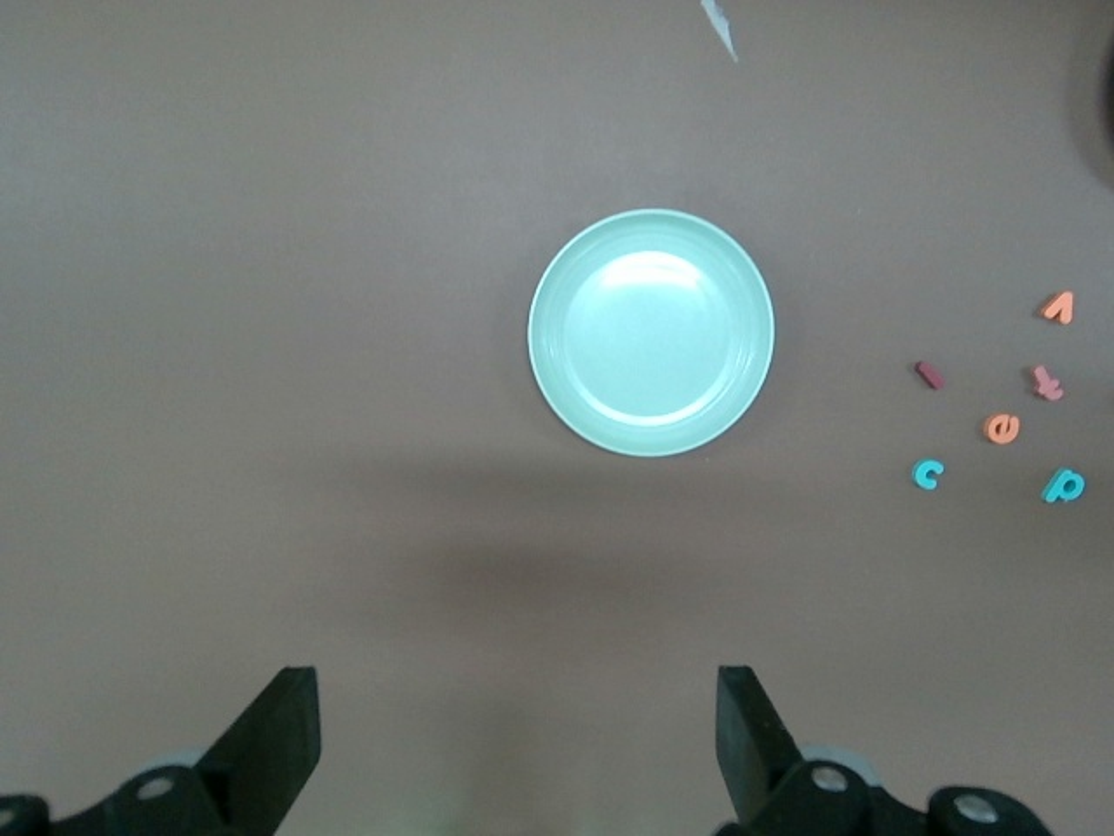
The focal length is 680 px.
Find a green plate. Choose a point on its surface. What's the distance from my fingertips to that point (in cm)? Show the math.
Where the fingertips would meet: at (520, 680), depth ~ 16.4 cm
Green plate: at (651, 312), depth ~ 56.0 cm
Forward = object depth - fingertip depth = 56.0 - 16.4 = 39.6 cm
Right of the fingertips ~ 8.4 cm
Down from the fingertips ~ -15.6 cm
Total distance = sqrt(forward**2 + right**2 + down**2) = sqrt(39.6**2 + 8.4**2 + (-15.6)**2) = 43.4 cm
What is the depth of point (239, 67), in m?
0.539
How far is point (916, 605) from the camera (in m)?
0.602
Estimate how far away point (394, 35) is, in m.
0.534
